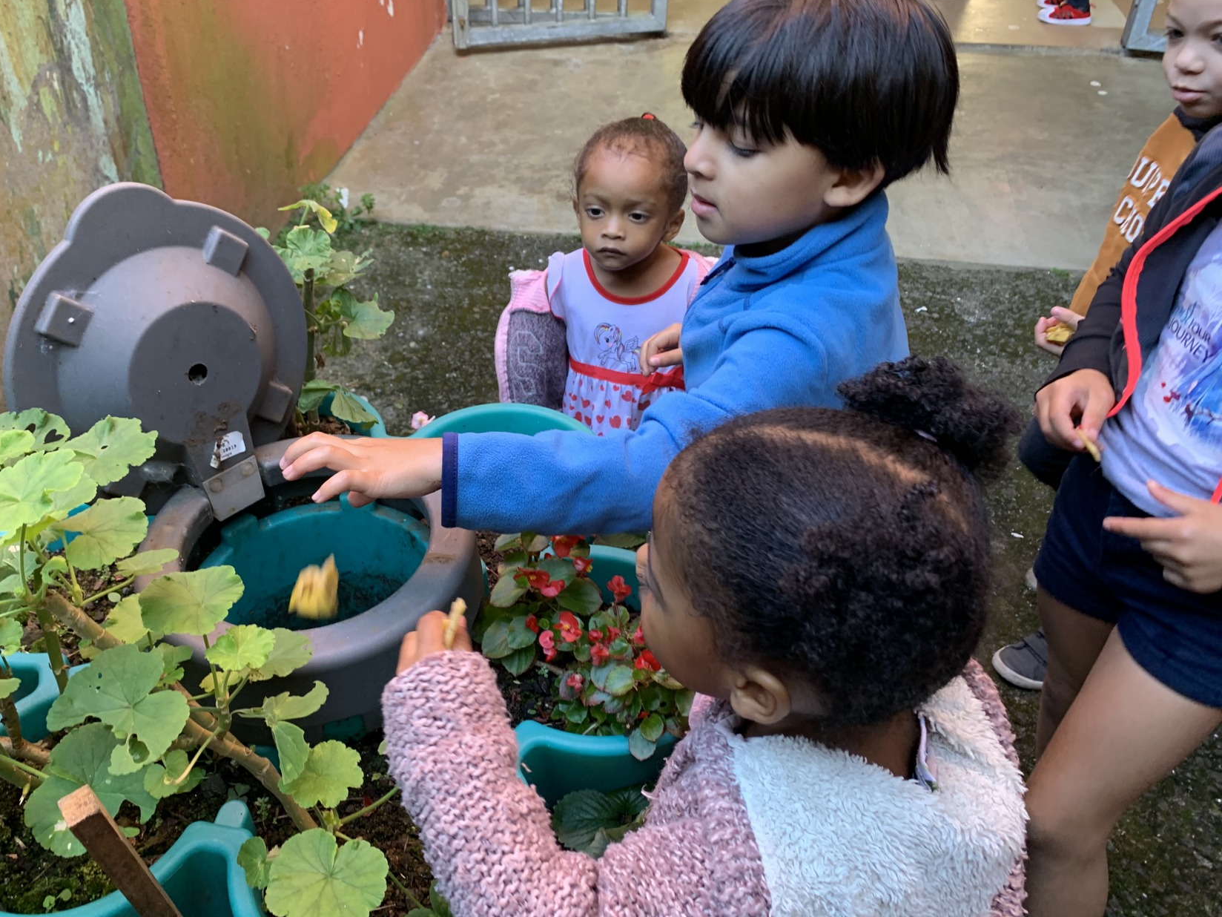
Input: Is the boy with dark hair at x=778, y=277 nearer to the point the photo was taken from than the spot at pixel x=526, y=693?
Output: yes
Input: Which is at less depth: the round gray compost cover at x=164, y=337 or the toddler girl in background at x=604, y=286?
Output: round gray compost cover
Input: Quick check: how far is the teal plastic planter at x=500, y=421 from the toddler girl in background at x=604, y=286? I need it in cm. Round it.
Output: 24
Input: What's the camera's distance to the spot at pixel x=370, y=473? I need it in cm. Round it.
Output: 93
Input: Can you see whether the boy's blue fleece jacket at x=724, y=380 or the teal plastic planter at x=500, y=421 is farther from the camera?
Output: teal plastic planter
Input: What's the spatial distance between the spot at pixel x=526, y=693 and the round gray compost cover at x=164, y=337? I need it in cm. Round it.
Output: 46
